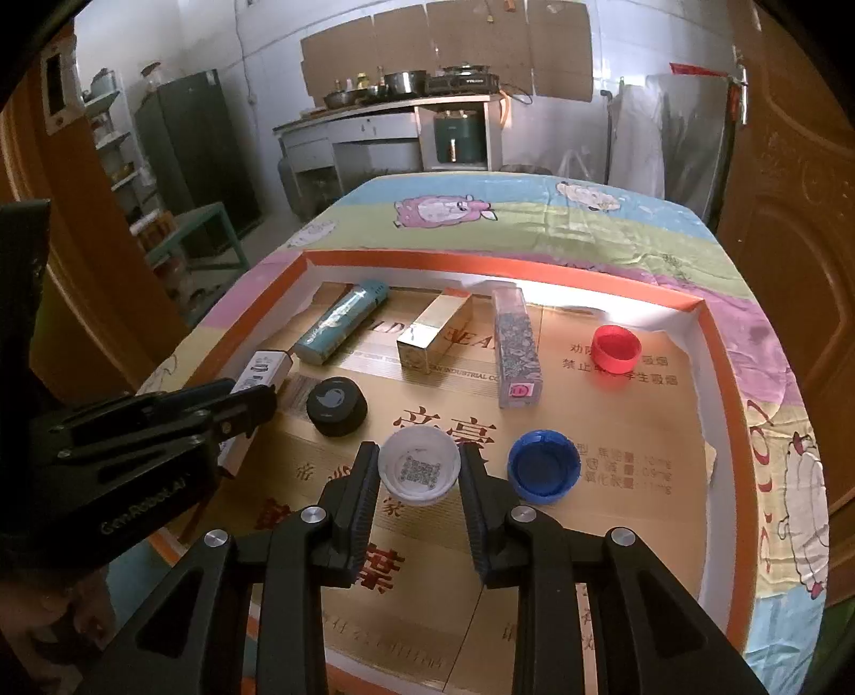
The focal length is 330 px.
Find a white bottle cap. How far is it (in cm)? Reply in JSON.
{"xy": [419, 465], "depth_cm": 12.3}
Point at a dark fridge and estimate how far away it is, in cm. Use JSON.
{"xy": [200, 144], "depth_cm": 159.2}
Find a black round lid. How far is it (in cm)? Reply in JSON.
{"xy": [337, 406], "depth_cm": 15.7}
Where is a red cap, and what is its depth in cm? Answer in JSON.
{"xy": [618, 348], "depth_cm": 16.3}
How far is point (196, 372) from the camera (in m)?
0.170
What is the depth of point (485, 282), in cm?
21.0
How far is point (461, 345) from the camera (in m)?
0.190
